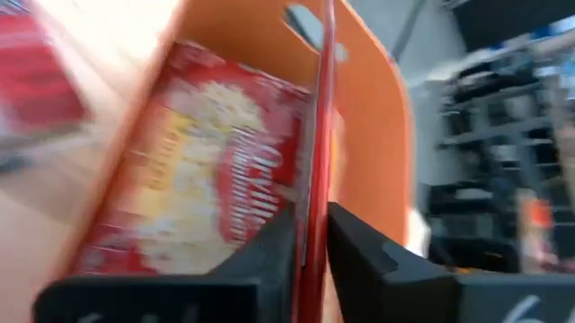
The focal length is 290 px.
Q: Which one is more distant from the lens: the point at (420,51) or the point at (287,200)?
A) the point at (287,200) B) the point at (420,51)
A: B) the point at (420,51)
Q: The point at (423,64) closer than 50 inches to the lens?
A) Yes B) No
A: B) No
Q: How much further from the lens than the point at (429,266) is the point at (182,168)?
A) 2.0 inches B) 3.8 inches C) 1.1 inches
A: B) 3.8 inches
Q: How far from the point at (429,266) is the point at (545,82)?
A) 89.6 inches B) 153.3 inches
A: B) 153.3 inches
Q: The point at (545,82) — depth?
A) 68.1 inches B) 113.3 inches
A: B) 113.3 inches
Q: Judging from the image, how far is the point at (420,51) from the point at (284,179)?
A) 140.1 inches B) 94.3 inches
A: A) 140.1 inches
